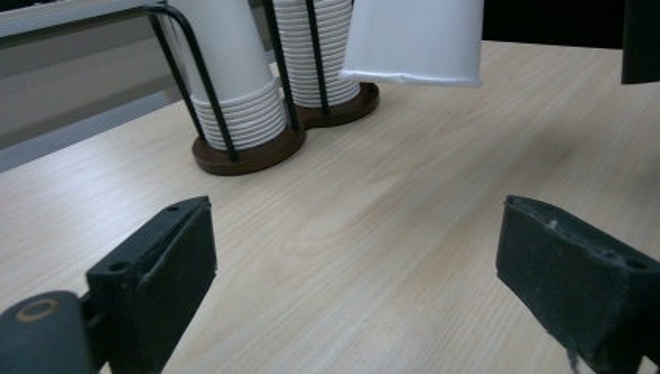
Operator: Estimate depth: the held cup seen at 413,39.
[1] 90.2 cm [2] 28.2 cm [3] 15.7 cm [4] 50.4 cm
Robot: 3
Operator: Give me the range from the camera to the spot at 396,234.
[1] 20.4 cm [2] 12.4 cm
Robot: 1
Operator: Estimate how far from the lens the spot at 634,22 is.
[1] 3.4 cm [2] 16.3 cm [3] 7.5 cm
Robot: 2
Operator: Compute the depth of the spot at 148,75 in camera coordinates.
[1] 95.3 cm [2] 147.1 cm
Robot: 2
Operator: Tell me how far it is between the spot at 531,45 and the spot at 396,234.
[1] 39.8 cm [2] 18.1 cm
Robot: 1
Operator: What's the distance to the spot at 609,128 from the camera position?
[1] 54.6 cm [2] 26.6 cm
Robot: 2
